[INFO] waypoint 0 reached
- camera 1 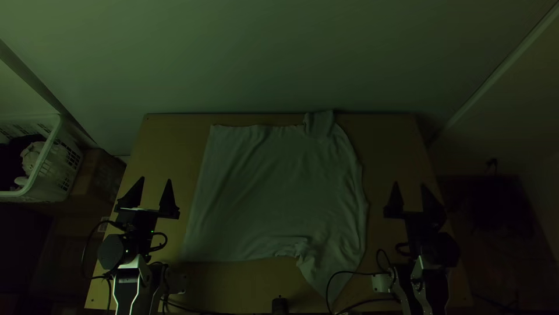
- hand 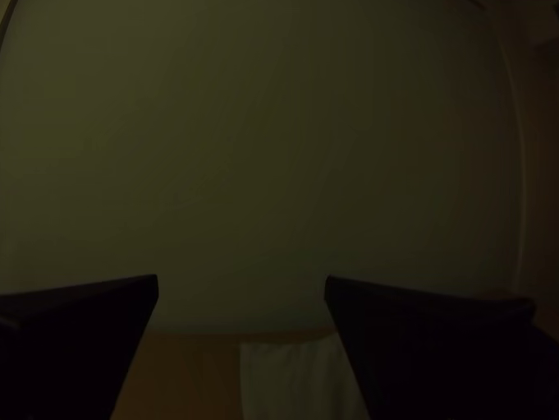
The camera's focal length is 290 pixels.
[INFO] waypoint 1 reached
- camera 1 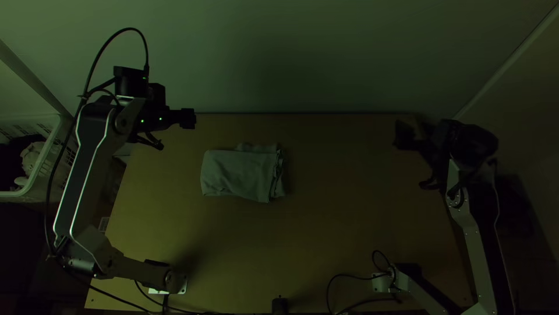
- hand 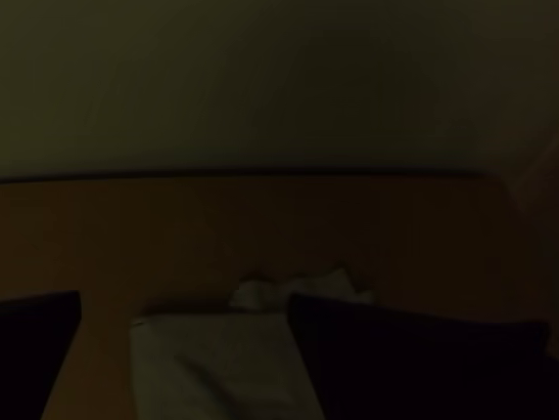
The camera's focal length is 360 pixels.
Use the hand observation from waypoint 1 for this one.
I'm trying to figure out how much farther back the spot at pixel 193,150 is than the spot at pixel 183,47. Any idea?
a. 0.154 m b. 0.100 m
a. 0.154 m

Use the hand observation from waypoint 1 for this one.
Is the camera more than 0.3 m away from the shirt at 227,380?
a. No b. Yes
b. Yes

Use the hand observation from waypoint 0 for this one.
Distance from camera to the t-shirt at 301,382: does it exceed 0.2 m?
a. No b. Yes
b. Yes

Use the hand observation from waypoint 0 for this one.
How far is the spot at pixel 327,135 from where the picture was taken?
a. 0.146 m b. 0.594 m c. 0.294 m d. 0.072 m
b. 0.594 m

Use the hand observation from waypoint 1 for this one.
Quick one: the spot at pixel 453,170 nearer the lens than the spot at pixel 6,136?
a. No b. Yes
a. No

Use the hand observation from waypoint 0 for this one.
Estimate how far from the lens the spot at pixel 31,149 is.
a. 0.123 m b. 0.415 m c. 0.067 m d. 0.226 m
b. 0.415 m

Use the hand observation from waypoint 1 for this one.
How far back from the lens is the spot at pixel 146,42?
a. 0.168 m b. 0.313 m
b. 0.313 m

